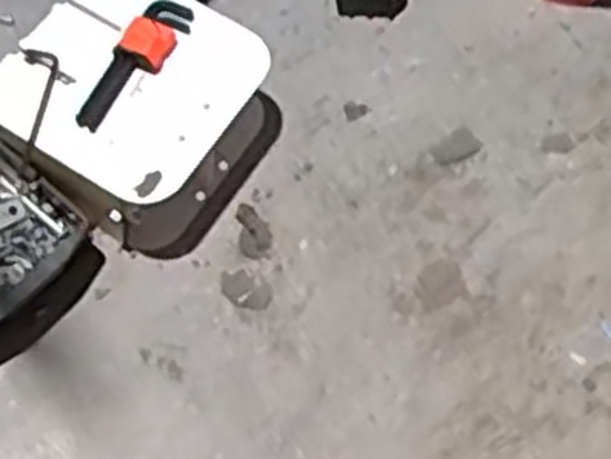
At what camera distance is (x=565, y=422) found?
3.493 feet

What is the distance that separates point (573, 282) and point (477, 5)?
0.369 m

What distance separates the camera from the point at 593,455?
41.40 inches

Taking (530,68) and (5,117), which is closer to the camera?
(5,117)

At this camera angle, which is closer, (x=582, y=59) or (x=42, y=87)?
(x=42, y=87)

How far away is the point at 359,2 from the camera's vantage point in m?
1.253

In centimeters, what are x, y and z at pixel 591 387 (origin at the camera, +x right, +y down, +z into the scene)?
(28.9, 15.9, 108.3)

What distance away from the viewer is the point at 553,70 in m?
1.267

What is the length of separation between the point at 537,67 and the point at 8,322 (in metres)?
0.687

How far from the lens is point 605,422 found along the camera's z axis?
1069 mm

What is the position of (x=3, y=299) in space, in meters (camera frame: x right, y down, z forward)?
(-0.294, 0.069, 0.995)

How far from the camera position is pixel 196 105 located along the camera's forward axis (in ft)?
3.492

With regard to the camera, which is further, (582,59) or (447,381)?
(582,59)

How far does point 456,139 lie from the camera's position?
3.923 feet

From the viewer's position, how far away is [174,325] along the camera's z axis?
1.065 metres

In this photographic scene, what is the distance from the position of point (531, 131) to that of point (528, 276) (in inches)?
7.00

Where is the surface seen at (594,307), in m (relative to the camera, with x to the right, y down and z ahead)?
(0.303, 0.081, 1.119)

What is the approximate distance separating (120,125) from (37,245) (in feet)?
0.489

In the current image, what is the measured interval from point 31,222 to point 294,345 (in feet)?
0.985

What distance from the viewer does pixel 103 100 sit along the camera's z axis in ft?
3.449

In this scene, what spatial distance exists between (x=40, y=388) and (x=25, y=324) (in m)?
0.066
